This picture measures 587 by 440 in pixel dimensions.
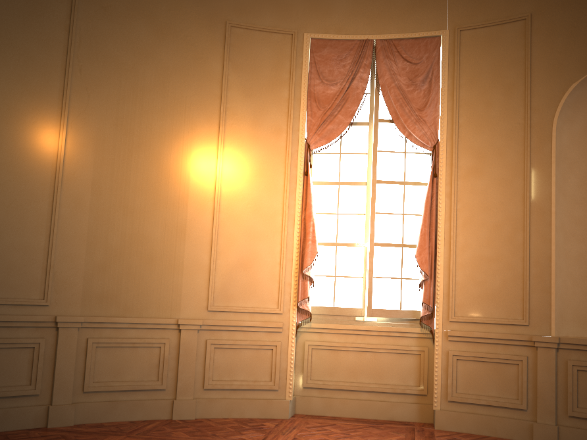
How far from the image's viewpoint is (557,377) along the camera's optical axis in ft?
15.2

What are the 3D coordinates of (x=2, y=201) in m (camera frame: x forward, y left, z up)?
(4.75, 2.27, 0.14)

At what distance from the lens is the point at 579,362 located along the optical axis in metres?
4.52

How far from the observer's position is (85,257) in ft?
16.7

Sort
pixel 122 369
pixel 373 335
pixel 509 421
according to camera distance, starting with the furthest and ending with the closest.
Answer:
pixel 373 335 > pixel 122 369 > pixel 509 421

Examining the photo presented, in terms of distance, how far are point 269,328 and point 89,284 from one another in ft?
5.35

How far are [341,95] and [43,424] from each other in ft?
12.8

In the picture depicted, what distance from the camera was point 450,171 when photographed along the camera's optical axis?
542 cm

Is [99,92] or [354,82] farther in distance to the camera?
[354,82]

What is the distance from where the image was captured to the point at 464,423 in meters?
4.99

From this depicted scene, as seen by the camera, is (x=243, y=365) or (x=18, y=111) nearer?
(x=18, y=111)

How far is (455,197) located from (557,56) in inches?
59.4

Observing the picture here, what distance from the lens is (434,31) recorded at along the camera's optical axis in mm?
5680

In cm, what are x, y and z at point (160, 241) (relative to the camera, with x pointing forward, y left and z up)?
(540, 120, -20)

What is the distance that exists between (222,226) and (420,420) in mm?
2627

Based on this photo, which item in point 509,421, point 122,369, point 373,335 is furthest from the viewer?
point 373,335

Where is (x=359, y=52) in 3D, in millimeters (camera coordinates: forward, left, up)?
(5853, -662, 1664)

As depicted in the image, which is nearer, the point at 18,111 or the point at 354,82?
the point at 18,111

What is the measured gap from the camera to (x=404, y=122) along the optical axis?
5.61 m

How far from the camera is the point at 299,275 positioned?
18.3ft

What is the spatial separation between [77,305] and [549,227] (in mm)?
4055

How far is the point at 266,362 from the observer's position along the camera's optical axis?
547 cm

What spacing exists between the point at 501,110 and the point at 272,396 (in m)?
3.40
